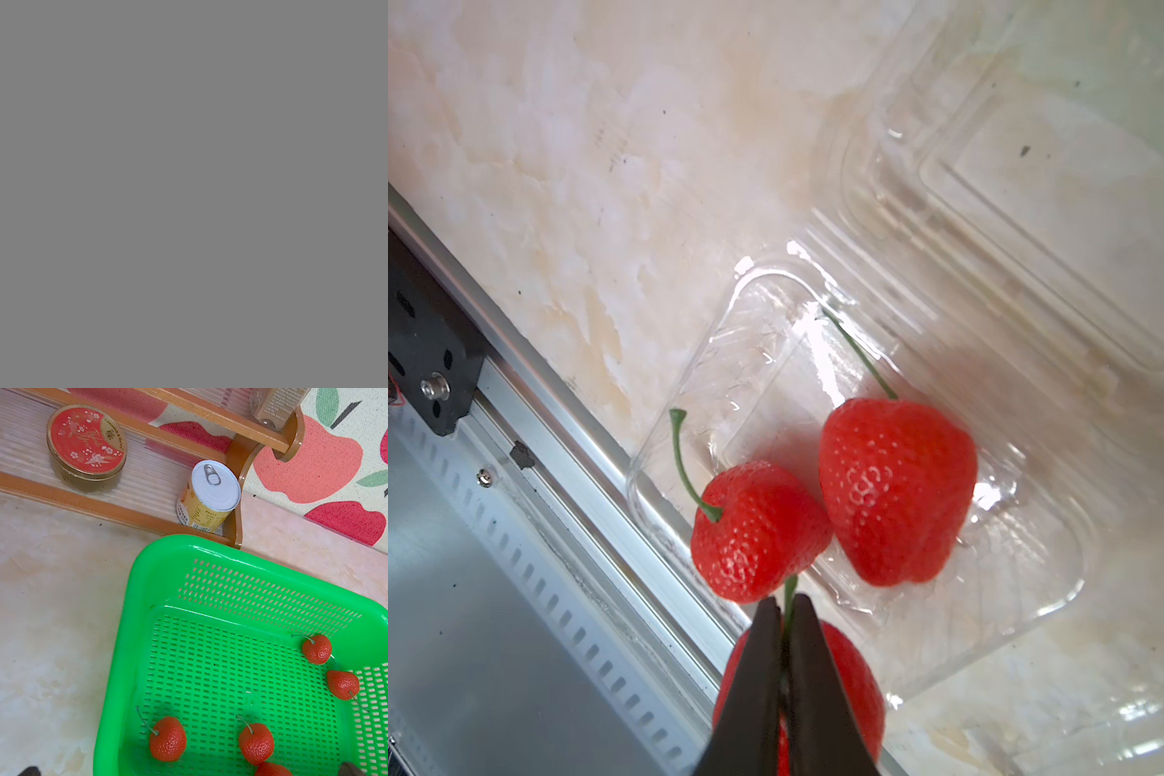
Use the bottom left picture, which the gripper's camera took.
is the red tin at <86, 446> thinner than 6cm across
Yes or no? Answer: no
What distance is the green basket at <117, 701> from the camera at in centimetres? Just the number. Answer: 22.1
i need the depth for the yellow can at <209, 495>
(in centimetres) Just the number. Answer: 38.4
